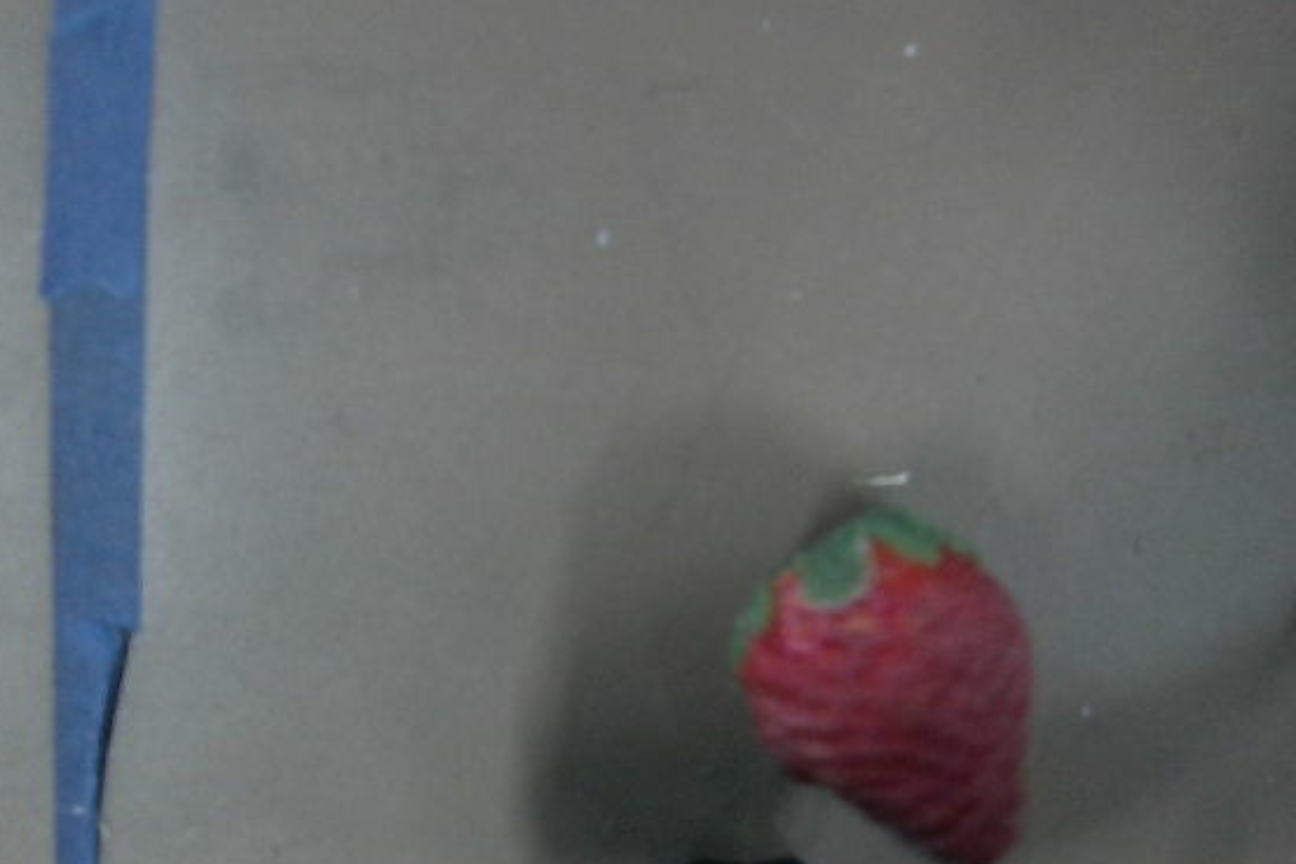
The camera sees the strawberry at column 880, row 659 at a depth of 0.125 m.
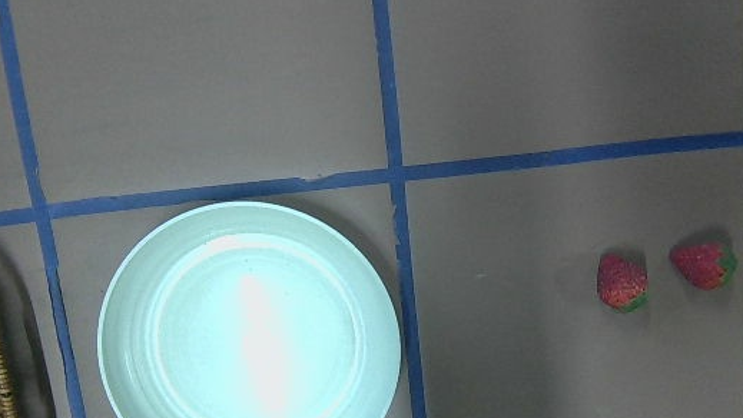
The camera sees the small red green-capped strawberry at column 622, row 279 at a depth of 0.431 m.
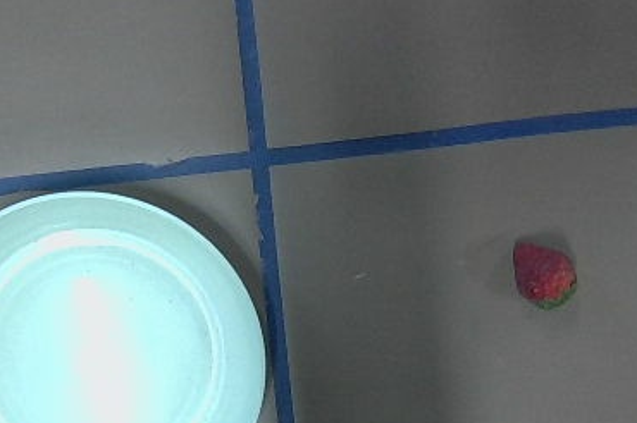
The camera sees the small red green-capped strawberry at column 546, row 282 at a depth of 0.436 m.
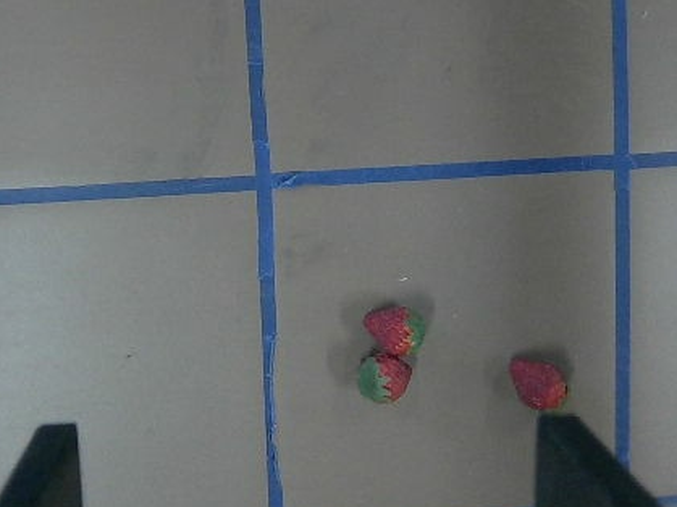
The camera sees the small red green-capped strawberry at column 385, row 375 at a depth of 0.468 m.
